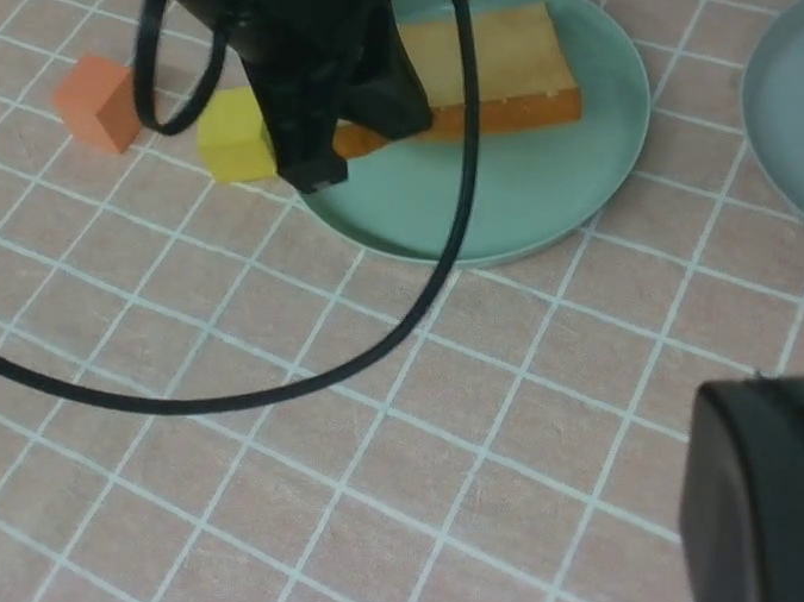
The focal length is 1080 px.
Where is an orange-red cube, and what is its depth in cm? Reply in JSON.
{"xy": [97, 105], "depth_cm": 57.1}
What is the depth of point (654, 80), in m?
0.553
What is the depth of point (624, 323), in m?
0.481
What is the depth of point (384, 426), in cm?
47.5
